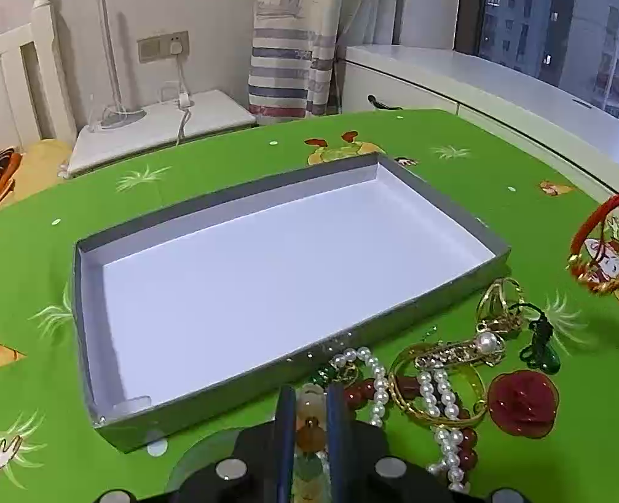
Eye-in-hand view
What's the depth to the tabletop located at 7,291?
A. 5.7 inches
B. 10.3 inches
B.
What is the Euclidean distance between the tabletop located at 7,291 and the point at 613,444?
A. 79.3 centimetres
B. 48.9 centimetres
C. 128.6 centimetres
B.
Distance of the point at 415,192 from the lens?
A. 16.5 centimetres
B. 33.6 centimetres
B.
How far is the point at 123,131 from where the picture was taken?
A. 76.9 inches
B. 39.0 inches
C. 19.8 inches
B.
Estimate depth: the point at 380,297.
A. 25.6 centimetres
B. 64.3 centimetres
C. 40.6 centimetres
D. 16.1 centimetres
A.
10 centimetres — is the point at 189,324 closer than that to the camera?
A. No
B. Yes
A.
